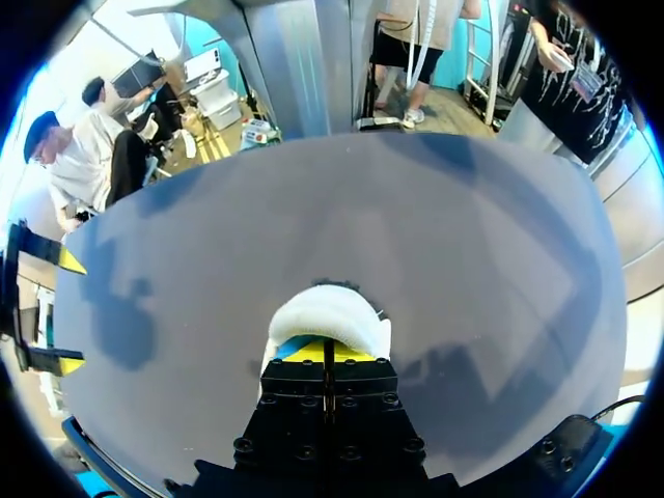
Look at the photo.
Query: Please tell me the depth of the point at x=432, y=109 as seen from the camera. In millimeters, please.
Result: It's about 1400 millimeters away.
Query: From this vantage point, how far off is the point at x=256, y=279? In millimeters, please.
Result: 212 millimeters from the camera.
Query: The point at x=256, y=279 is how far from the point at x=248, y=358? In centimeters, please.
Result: Estimated: 8.0 centimeters.
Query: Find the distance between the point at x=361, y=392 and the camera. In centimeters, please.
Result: Depth: 7.3 centimeters.
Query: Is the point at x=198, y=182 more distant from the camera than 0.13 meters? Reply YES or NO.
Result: YES
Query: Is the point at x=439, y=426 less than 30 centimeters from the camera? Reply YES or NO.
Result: YES
